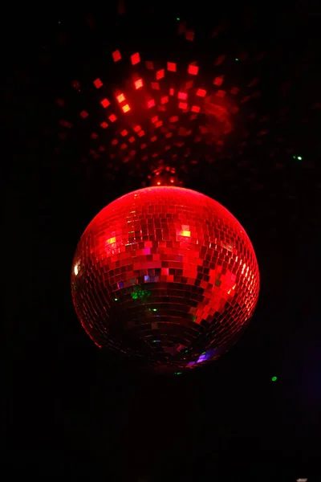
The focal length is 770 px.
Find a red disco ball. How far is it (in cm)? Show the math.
Location: (164, 277)
Edges: (76, 251), (254, 304)
Size in the image = sqrt((254 - 76)**2 + (304 - 251)**2) = 186 px
Actual size ~ 39.5 cm
Depth = focal length * actual size / size in the image = 770 * 39.5 / 186 = 163.5 cm
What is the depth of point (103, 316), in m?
1.65
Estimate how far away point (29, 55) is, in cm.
191.7
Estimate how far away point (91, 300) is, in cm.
166.0
